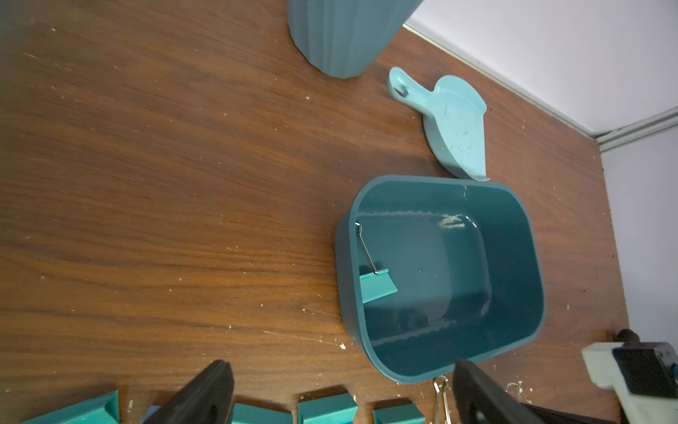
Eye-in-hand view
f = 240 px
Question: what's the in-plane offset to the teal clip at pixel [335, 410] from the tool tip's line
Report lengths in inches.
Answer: 0.1 inches left and 5.8 inches down, then it's aligned.

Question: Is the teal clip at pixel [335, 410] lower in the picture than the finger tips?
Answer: Yes.

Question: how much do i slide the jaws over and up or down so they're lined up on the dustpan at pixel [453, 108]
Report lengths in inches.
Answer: Needs 6.9 inches right and 2.9 inches up to point at the dustpan at pixel [453, 108].

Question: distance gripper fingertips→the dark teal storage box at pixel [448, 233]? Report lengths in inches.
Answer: Close to 10.7 inches.

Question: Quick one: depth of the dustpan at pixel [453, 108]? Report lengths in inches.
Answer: Its depth is about 14.4 inches.

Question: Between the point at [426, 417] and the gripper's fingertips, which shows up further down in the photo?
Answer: The point at [426, 417] is further down in the photo.

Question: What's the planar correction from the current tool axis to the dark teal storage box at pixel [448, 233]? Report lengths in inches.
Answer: The alignment correction needed for the dark teal storage box at pixel [448, 233] in the gripper frame is 5.8 inches right and 2.6 inches down.

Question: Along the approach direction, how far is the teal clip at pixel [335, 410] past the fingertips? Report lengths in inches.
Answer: Something like 2.3 inches.

